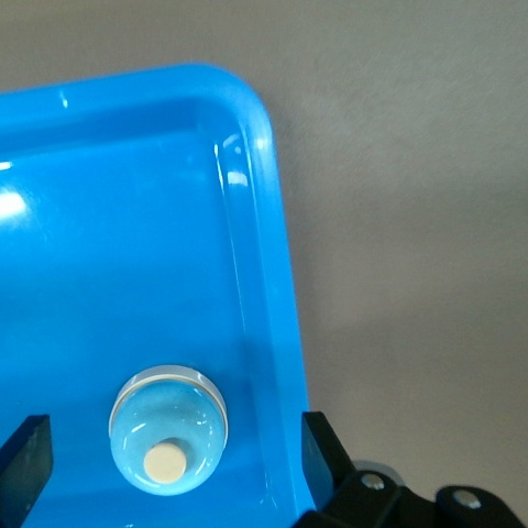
Give your best guess for how wide the light blue bell is.
~60 mm
Looking at this photo, what's the depth of the light blue bell?
~201 mm
